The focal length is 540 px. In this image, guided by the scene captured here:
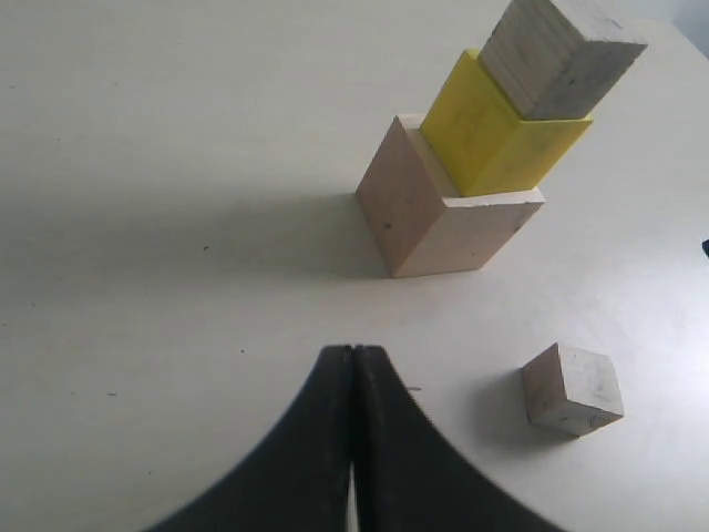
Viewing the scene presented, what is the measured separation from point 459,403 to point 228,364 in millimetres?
141

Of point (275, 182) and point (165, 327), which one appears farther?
point (275, 182)

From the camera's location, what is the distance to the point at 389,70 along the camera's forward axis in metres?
0.53

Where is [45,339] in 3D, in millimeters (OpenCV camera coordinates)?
(-151, 48, 271)

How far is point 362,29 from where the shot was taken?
0.55m

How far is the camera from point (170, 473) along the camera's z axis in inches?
10.09

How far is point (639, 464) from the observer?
35.5 centimetres

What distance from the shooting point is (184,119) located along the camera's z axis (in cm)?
39.2

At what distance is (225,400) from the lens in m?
0.28

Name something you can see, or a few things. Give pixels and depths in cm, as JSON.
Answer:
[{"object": "large pale wood cube", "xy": [443, 222], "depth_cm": 32.8}, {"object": "small pale wood cube", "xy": [573, 388], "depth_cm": 32.0}, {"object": "yellow cube", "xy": [493, 133], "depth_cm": 29.7}]

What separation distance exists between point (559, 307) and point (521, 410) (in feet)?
0.33

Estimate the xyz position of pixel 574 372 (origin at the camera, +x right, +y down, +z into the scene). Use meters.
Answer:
(0.132, 0.078, 0.328)

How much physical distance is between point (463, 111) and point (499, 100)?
0.089ft

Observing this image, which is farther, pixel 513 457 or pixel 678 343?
pixel 678 343

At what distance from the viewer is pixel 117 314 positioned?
291 millimetres

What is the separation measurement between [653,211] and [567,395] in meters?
0.31

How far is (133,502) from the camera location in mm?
244

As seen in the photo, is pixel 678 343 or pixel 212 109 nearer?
pixel 212 109
